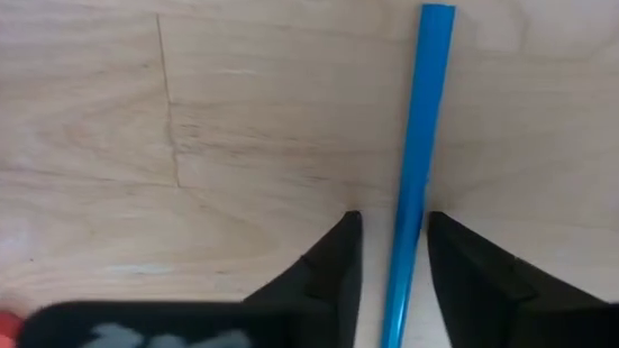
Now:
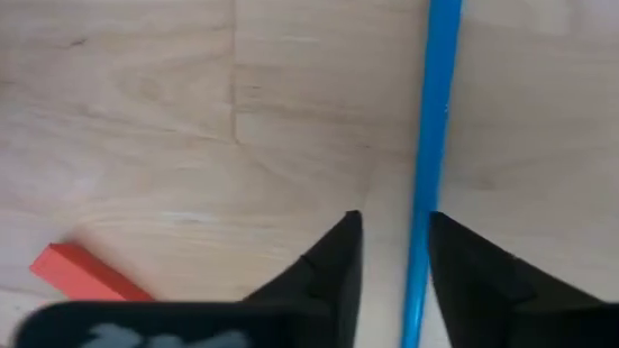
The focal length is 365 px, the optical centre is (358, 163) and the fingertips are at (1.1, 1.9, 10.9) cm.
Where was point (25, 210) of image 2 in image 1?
out of view
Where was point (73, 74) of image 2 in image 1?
out of view
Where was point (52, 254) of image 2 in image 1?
out of view
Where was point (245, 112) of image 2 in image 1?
[187, 153]
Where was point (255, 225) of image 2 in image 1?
[212, 271]
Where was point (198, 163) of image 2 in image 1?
[140, 211]
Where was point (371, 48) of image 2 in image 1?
[322, 77]
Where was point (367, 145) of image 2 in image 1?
[329, 178]
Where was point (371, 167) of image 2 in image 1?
[335, 201]
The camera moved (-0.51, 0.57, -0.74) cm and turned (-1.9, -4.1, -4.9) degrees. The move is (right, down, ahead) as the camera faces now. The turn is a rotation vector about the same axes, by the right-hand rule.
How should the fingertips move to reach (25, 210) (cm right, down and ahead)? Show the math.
In image 1: out of view, so can't triangulate
Depth by eye ~ 14.5 cm
Right of the camera ~ -13.4 cm
Down from the camera ~ 1.9 cm
From the fingertips = (right, down, depth) - fingertips = (-13.4, 1.9, 14.5) - (1.1, 1.9, 10.9) = (-14.5, 0.0, 3.6) cm
Between the fingers? no
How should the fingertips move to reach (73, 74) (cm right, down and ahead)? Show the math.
In image 1: out of view, so can't triangulate
Depth by eye ~ 11.3 cm
Right of the camera ~ -9.0 cm
Down from the camera ~ -2.8 cm
From the fingertips = (right, down, depth) - fingertips = (-9.0, -2.8, 11.3) - (1.1, 1.9, 10.9) = (-10.1, -4.7, 0.4) cm
Between the fingers? no
